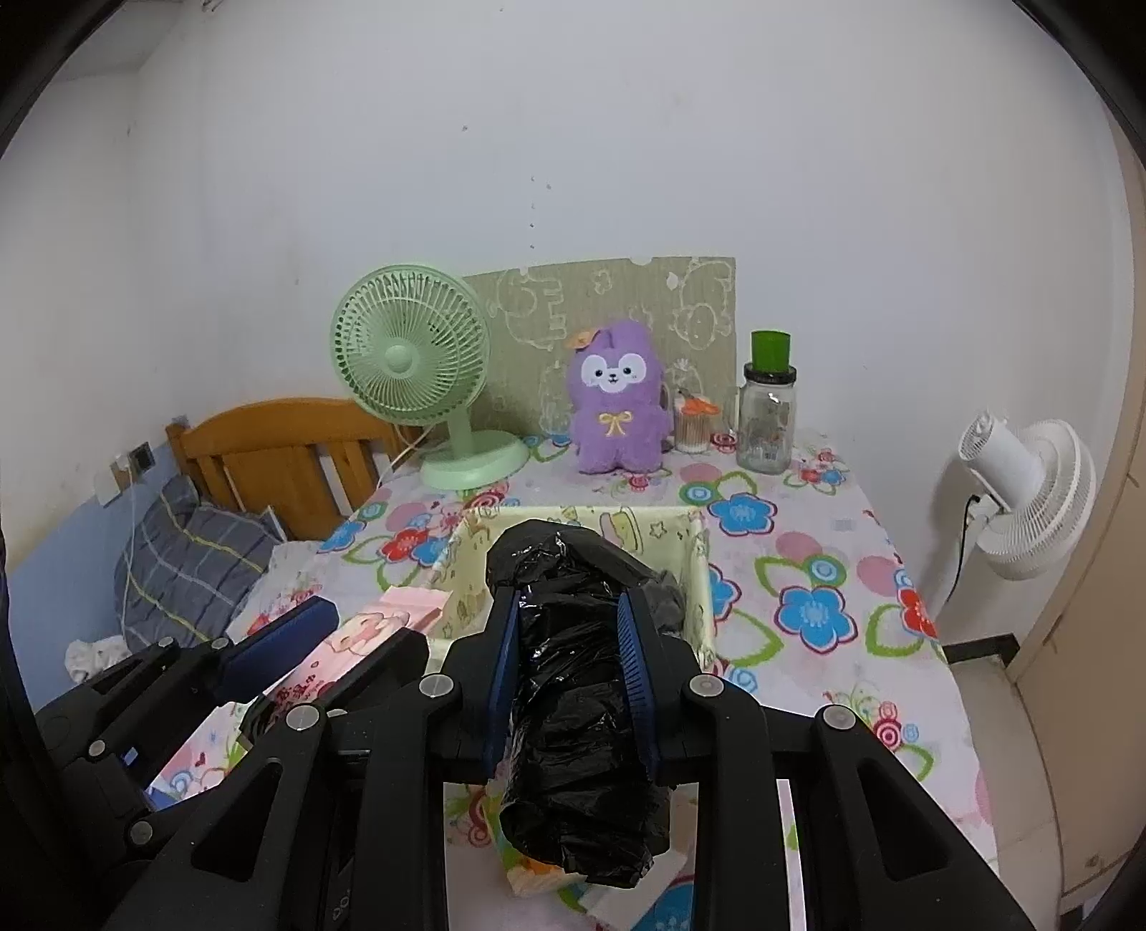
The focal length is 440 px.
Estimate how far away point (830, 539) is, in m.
0.42
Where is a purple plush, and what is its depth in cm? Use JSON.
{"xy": [622, 422], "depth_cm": 57.8}
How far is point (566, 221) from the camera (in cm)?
56.9
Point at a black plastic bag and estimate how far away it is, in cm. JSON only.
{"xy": [582, 806], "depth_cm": 8.0}
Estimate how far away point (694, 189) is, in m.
0.51
